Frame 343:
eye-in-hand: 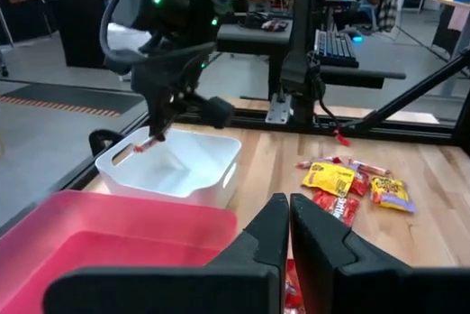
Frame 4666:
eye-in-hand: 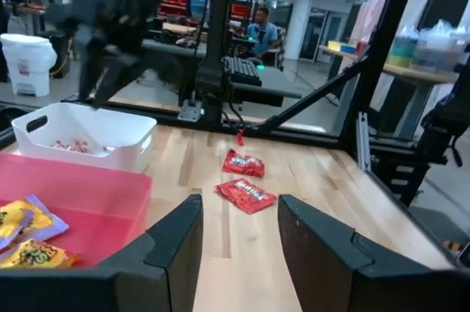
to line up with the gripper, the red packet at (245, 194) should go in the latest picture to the left.
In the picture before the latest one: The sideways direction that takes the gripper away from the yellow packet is left.
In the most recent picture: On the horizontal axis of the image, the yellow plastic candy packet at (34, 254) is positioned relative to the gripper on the left.
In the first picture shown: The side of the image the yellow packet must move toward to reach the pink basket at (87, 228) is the left.
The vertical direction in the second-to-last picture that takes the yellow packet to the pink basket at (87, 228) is down.
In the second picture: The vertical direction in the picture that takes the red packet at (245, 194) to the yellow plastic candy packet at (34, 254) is down.
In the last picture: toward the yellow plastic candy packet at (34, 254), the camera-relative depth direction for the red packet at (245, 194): closer
